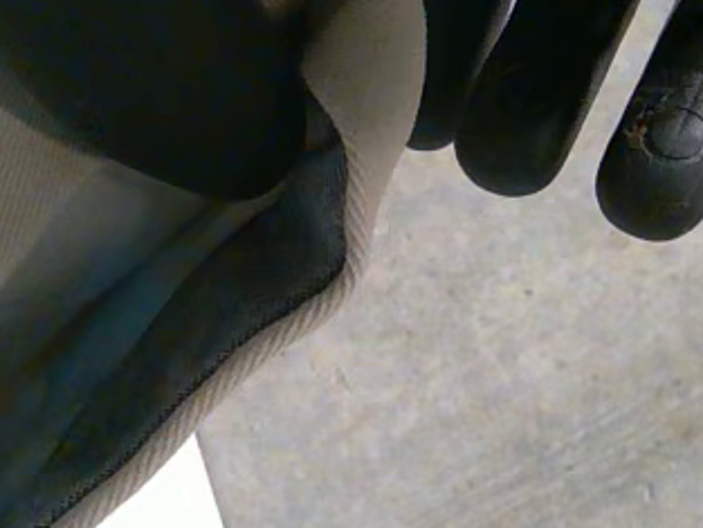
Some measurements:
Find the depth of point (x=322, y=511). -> 28.8in
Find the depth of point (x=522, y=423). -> 27.4in
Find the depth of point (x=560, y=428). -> 26.9in
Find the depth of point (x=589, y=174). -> 30.0in
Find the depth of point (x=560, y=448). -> 26.6in
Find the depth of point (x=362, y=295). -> 31.4in
